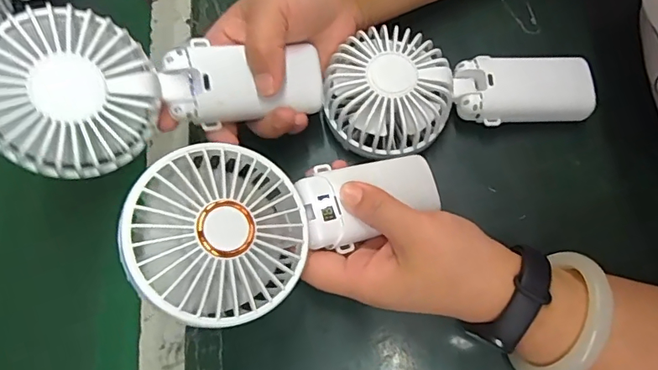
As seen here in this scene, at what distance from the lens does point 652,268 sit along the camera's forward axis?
0.312 meters

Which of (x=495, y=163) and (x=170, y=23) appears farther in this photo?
(x=170, y=23)

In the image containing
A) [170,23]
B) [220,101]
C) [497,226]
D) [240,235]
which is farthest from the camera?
[170,23]

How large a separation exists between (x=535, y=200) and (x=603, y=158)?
0.209ft

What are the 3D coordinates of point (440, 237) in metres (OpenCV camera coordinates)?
(0.059, 0.027, 0.258)

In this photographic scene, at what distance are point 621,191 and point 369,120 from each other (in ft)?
0.608

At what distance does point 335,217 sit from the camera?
11.02 inches

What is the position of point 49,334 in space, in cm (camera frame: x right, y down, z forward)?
(-18.5, 9.9, 34.6)

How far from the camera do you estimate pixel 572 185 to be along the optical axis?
339mm

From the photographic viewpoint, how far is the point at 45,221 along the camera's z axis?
0.348 meters

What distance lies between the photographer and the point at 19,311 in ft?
1.145

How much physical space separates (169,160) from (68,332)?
17.9cm

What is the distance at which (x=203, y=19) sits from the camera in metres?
0.392

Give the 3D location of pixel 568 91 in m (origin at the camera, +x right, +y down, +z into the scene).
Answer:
(0.166, -0.065, 0.333)

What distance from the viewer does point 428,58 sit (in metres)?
0.327

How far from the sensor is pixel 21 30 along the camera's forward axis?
255 mm

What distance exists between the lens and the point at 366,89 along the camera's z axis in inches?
12.54

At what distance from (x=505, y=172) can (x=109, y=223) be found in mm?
276

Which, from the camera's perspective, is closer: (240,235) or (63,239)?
(240,235)

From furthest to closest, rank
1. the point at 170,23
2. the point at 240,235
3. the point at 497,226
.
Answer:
the point at 170,23 > the point at 497,226 > the point at 240,235

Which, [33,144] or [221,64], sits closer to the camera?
[33,144]

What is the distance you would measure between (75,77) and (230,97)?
78 millimetres

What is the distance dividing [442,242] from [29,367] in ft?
0.933
